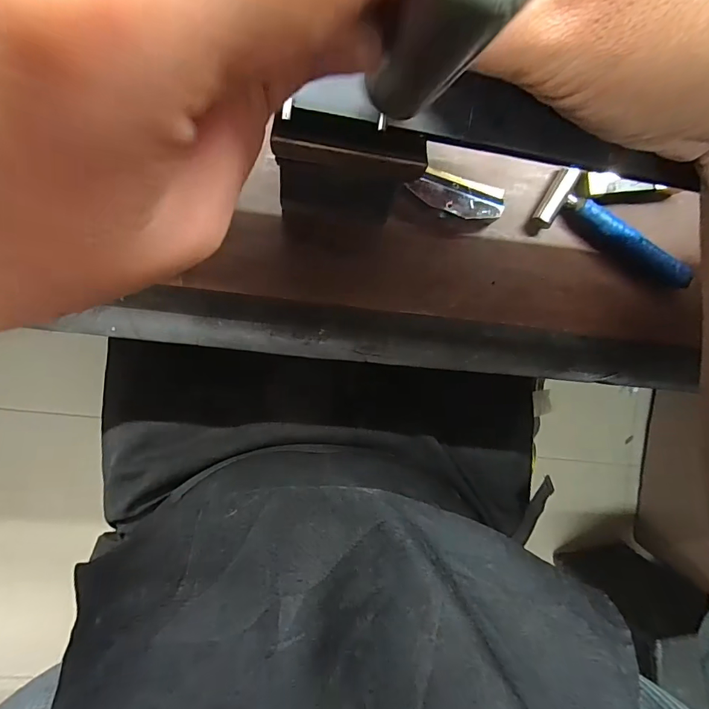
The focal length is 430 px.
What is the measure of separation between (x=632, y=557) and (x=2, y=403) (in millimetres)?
1648

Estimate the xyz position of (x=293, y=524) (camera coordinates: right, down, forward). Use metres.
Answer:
(-0.034, 0.095, 0.238)

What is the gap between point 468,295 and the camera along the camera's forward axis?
275mm

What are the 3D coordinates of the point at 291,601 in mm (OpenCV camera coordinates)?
(-32, 127, 220)

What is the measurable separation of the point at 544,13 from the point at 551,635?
0.789ft

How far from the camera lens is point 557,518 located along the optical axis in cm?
119.5

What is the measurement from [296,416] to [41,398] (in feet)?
3.033

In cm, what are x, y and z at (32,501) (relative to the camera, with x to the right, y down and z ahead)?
(-88.4, 40.5, 117.7)

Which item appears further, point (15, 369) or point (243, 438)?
point (15, 369)

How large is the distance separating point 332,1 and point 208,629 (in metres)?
0.254

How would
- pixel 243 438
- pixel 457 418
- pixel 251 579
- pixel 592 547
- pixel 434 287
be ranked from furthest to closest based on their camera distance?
pixel 592 547, pixel 457 418, pixel 243 438, pixel 434 287, pixel 251 579

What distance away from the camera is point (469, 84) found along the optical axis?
0.155 meters

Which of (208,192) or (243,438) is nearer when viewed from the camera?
(208,192)

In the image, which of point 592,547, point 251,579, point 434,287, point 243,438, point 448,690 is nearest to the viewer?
point 448,690

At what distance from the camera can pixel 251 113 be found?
0.303ft

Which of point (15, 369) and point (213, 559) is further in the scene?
point (15, 369)

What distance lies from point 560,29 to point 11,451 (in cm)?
146.4

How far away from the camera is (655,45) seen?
0.364ft

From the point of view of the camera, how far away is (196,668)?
7.82 inches

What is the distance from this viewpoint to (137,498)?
1.264ft

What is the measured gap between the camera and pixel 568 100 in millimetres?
130

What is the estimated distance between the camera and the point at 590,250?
0.889 ft

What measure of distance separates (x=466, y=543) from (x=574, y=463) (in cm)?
111.3
